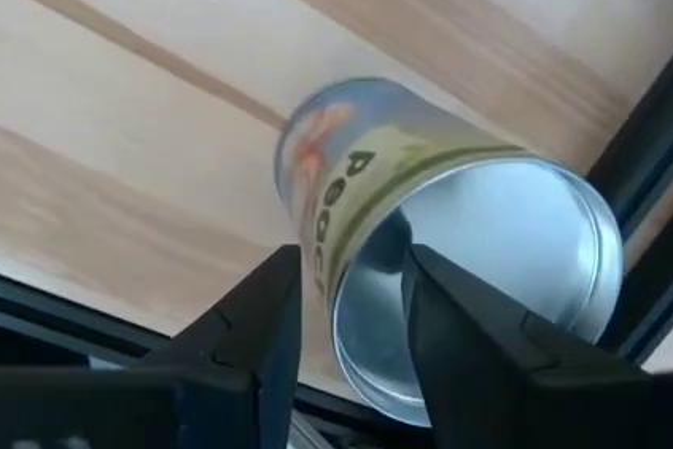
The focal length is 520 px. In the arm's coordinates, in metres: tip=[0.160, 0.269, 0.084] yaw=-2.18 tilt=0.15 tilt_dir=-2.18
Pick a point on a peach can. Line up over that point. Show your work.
Peach can: pixel (506, 241)
Going straight down, the gripper lands at: (353, 267)
Offset right in the image ~ 0.032 m
Offset up in the image ~ 0.005 m
Image right, in the arm's axes = (cos(yaw), sin(yaw)) = (cos(-2.18), sin(-2.18)) = (-0.572, -0.820)
Image up, in the arm's axes = (-sin(yaw), cos(yaw)) = (0.820, -0.572)
Move = offset right * image right + offset up * image up = 0.032 * (-0.572, -0.820) + 0.005 * (0.820, -0.572) = (-0.014, -0.029) m
Target = tip + move = (0.160, 0.269) + (-0.014, -0.029) = (0.146, 0.240) m
Length of the move = sqrt((-0.014)**2 + (-0.029)**2) = 0.032 m
Lined up already (within 0.02 m)? 0.032 >= 0.02, so no
